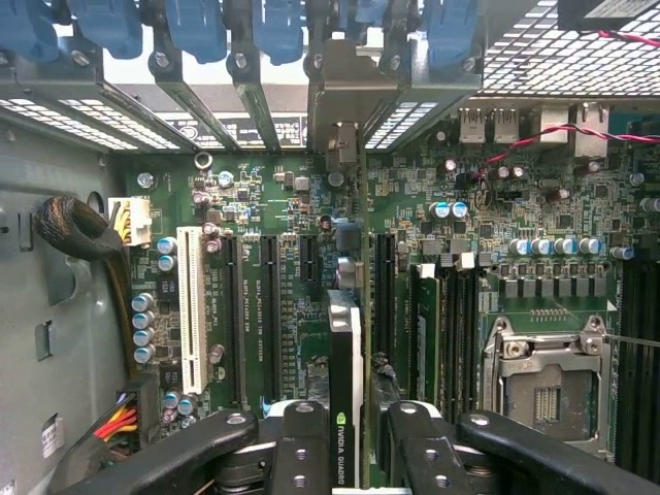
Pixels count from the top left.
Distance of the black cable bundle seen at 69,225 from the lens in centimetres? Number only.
15.1
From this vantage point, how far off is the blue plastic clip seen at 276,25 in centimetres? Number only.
9.5
